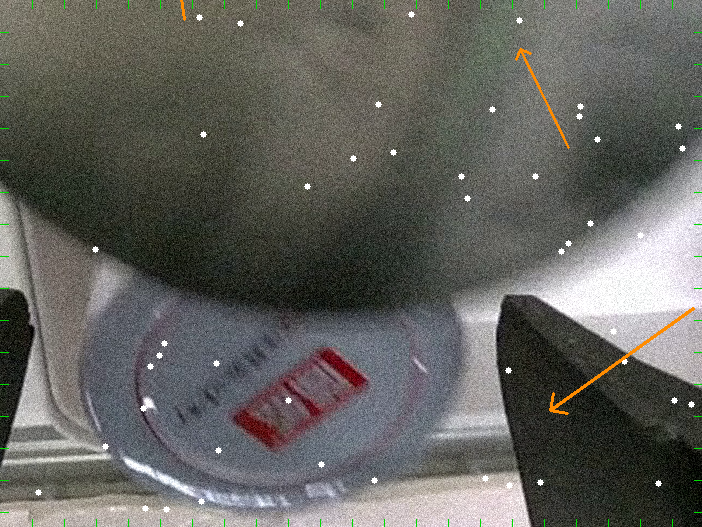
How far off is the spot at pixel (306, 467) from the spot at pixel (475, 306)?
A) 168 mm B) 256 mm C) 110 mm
C)
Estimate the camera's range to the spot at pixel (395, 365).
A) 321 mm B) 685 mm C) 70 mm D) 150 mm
D)
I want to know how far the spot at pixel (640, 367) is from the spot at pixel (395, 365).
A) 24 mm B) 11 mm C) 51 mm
C)
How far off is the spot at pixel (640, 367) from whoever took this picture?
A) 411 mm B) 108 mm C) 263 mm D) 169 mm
B)
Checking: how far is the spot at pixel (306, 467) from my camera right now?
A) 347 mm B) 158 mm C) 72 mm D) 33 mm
B)
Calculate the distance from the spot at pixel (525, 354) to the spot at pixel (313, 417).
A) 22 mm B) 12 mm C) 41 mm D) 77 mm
C)
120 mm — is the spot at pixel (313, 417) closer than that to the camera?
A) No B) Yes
A)
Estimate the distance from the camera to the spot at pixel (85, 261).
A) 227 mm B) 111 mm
A)
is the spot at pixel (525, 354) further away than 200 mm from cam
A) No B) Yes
A)
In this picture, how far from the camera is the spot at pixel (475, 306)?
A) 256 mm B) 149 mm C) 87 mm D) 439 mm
A)
